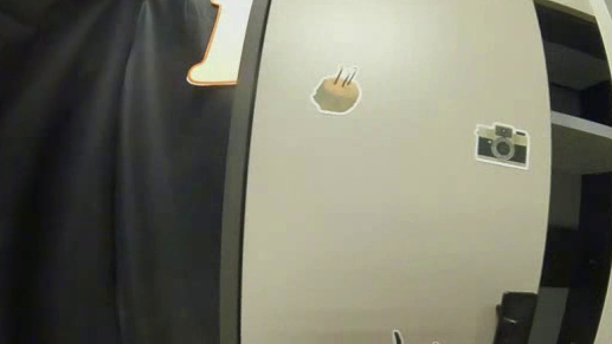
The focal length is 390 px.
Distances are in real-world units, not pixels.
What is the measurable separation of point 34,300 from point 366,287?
649 millimetres

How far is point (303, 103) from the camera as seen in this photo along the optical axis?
0.300m

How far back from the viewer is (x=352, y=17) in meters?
0.312

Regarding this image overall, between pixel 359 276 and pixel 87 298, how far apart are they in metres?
0.641

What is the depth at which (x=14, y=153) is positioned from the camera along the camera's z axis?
1.814 ft

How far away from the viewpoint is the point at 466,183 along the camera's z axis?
0.279 m

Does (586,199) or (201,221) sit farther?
(201,221)

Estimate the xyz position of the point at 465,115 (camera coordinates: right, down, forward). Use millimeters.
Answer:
(127, -58, 288)

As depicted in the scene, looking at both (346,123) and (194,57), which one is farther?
(194,57)

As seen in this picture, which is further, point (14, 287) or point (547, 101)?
point (14, 287)

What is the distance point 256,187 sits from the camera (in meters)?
0.292

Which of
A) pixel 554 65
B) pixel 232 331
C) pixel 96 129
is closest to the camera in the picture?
pixel 232 331

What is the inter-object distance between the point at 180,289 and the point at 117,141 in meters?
0.393

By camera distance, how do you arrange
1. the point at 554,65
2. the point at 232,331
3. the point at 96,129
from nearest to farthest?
the point at 232,331, the point at 554,65, the point at 96,129

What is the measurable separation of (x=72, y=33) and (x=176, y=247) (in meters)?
0.597

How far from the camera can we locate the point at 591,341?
416 mm

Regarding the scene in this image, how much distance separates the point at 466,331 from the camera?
0.260 metres

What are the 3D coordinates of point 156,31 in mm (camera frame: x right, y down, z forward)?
(-351, -408, 815)

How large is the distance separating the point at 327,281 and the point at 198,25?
2.529 feet

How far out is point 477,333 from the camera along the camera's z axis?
25.9 cm

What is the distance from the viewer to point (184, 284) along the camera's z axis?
0.710 metres

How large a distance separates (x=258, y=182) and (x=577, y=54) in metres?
0.476

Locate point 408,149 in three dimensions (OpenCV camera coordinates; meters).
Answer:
(0.079, -0.022, 0.288)
